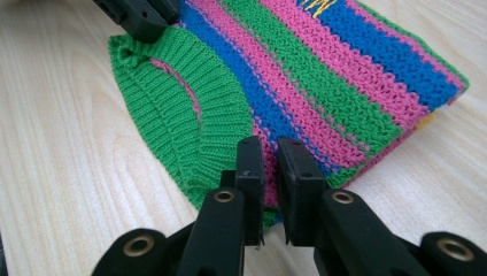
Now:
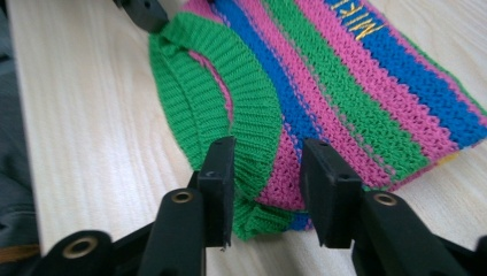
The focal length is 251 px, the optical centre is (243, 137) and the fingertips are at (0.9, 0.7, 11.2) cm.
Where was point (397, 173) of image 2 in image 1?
[371, 148]
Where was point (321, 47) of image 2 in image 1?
[280, 31]
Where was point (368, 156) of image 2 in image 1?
[340, 137]
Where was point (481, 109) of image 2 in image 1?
[448, 66]
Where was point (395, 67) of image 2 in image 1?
[356, 39]
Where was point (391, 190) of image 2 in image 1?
[368, 165]
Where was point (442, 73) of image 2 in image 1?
[404, 35]
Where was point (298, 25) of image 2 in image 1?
[254, 13]
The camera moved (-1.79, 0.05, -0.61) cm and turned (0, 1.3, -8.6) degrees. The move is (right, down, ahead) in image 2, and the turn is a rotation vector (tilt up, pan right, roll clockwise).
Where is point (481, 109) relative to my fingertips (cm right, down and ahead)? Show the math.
In image 1: (448, 66)
Lens distortion: small
With the camera's turn undone = (448, 66) rotated by (0, -1.3, 8.6) degrees = (447, 98)
Shift in x = 447 - 481 = -34 px
Pixels from centre = 447 - 243 = 204 px
Depth = (focal length * move right - pixels from centre * move ahead) / shift = (251 * (-1.79) - 204 * (-0.61)) / (-34) = (-449.29 - (-124.44)) / (-34) = -324.85 / (-34) = 9.6 cm
Right of the camera = (x - centre x) * depth / focal length = (481 - 243) * 9.6 / 251 = 9.1 cm
Down from the camera = (y - centre y) * depth / focal length = (109 - 137) * 9.6 / 251 = -1.1 cm
Offset = (right, down, depth) - fingertips = (9.1, -1.1, 9.6) - (0.9, 0.7, 11.2) = (8.2, -1.8, -1.6) cm
If I closed now, would that point be between the fingertips? no
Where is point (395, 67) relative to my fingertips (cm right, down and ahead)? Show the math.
In image 1: (356, 39)
Lens distortion: small
With the camera's turn undone = (356, 39) rotated by (0, -1.3, 8.6) degrees = (362, 57)
Shift in x = 362 - 395 = -33 px
Pixels from centre = 362 - 243 = 119 px
Depth = (focal length * move right - pixels from centre * move ahead) / shift = (251 * (-1.79) - 119 * (-0.61)) / (-33) = (-449.29 - (-72.59)) / (-33) = -376.7 / (-33) = 11.4 cm
Right of the camera = (x - centre x) * depth / focal length = (395 - 243) * 11.4 / 251 = 6.9 cm
Down from the camera = (y - centre y) * depth / focal length = (67 - 137) * 11.4 / 251 = -3.2 cm
Offset = (right, down, depth) - fingertips = (6.9, -3.2, 11.4) - (0.9, 0.7, 11.2) = (6.0, -3.9, 0.2) cm
If I closed now, would that point be between the fingertips? no
